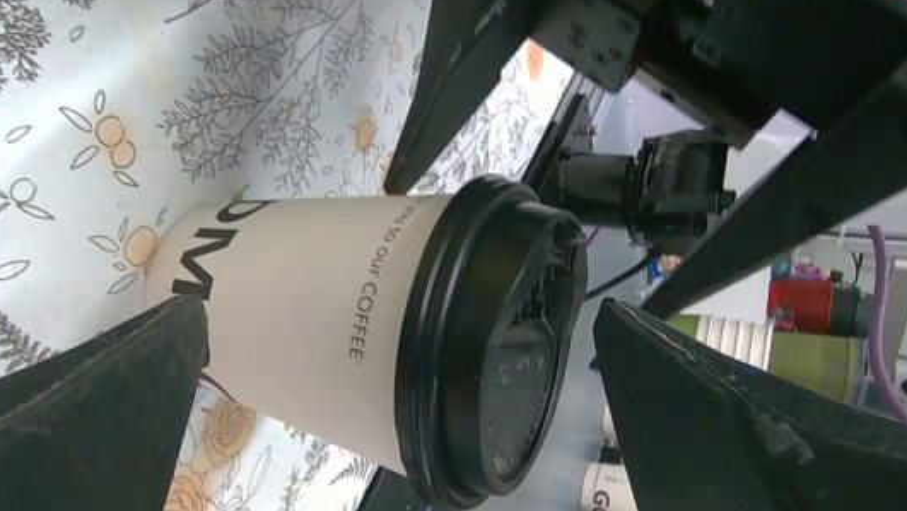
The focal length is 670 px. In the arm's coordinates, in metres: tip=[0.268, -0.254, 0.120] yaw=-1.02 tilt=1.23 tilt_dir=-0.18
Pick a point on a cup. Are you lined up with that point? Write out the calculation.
Cup: at (398, 327)
Spot straight below the gripper: (99, 275)
Offset right in the image ≈ 0.005 m
Offset up in the image ≈ -0.005 m
Image right, in the arm's axes = (cos(yaw), sin(yaw)) = (cos(-1.02), sin(-1.02)) = (0.523, -0.852)
Image up, in the arm's axes = (-sin(yaw), cos(yaw)) = (0.852, 0.523)
Move = offset right × image right + offset up × image up = 0.005 × (0.523, -0.852) + (-0.005) × (0.852, 0.523) = (-0.002, -0.007) m
New position = tip + move = (0.268, -0.254) + (-0.002, -0.007) = (0.266, -0.261) m
Distance to move = √((-0.002)² + (-0.007)²) = 0.007 m
Lined up (within 0.02 m)? 0.007 < 0.02, so yes
